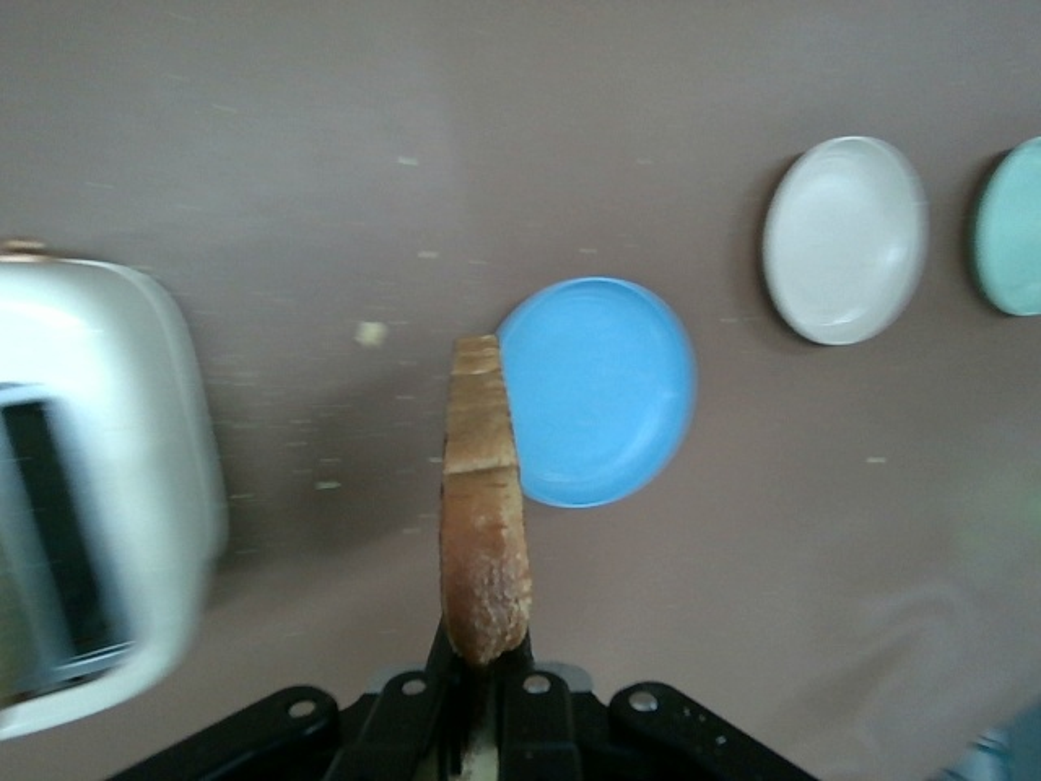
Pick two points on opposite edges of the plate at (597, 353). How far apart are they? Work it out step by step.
True span ≈ 19.8 cm
Opposite edges: (585, 279), (620, 499)
Span in the image = √((620 - 585)² + (499 - 279)²) = 223 px
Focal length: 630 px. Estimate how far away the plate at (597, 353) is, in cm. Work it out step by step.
Distance = focal length · true span / span in the image = 630 · 19.8 / 223 = 55.9 cm
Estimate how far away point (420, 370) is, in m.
0.501
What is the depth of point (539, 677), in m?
0.120
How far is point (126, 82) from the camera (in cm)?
39.7
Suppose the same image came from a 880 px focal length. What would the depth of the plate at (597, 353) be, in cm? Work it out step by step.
Distance = focal length · true span / span in the image = 880 · 19.8 / 223 = 78.1 cm
